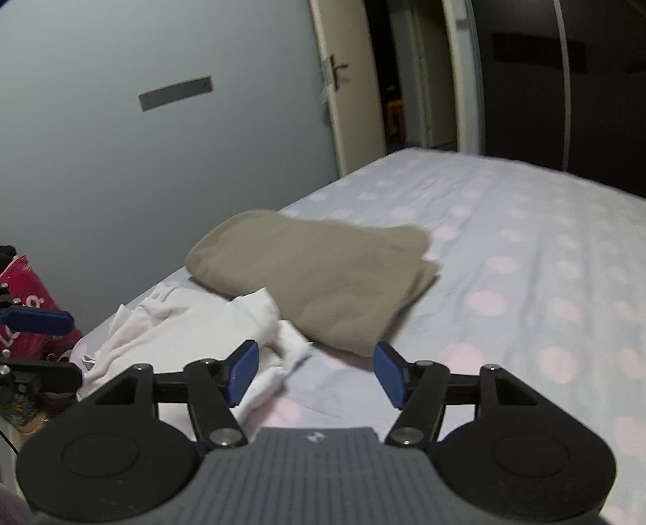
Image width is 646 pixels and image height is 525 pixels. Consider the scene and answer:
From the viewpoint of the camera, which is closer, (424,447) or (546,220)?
(424,447)

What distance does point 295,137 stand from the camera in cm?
187.0

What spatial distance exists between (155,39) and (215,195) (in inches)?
37.51

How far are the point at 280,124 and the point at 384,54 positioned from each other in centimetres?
209.5

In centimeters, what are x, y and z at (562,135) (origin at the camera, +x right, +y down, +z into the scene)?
(165.8, -89.8, 151.7)

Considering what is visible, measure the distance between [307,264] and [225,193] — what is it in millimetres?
1299

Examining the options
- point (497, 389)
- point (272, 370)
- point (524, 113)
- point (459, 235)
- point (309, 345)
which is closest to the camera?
point (497, 389)

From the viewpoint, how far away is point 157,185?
53.12 inches

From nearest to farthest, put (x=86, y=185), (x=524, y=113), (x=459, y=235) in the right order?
1. (x=459, y=235)
2. (x=86, y=185)
3. (x=524, y=113)

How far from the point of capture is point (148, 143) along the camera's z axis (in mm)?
1244

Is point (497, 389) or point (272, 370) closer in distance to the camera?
point (497, 389)

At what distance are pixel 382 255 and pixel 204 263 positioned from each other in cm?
38.5

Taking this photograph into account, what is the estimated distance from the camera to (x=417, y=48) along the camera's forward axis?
2.683 meters

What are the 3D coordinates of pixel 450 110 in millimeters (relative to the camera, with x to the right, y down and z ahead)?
(1579, -1899, 3269)

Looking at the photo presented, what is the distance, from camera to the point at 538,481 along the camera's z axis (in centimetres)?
3.5

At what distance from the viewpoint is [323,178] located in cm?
214.9

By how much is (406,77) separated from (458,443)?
3733mm

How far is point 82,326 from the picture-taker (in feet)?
3.964

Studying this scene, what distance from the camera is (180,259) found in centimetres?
156.5

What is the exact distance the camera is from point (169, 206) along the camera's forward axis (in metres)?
1.434

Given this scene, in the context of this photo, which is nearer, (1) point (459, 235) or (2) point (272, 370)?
(2) point (272, 370)

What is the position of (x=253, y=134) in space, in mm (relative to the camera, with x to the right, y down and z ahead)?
(-400, -746, 1651)

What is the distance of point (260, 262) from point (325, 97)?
1.767 meters
